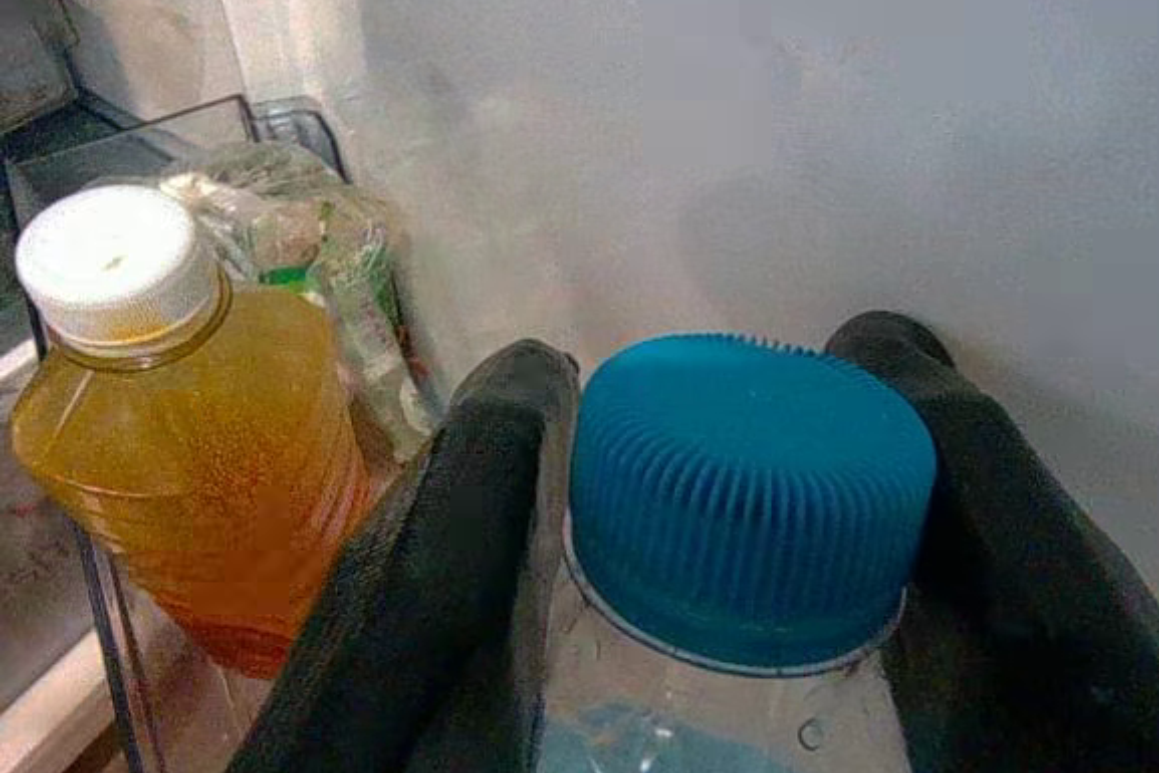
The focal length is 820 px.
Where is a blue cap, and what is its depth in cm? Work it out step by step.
Pixel: (752, 476)
Opposite edges: (572, 474), (918, 537)
Span in the image = √((918 - 572)² + (537 - 474)²) = 352 px
Physical span ≈ 2.9 cm
Depth = focal length × physical span / span in the image = 820 × 2.9 / 352 = 6.8 cm
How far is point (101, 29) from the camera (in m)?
0.39
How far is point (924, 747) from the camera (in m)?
0.07
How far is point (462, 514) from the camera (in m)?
0.06
